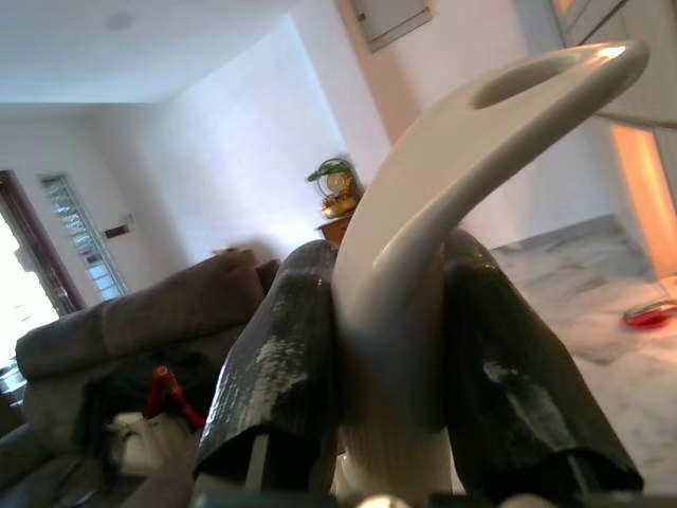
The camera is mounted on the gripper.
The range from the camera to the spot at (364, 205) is 2.8 inches.
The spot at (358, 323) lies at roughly 2.6 inches from the camera.
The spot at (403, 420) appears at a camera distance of 2.9 inches.
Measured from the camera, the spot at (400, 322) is 2.5 inches away.
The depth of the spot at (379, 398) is 2.8 inches.
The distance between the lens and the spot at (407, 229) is 2.3 inches.
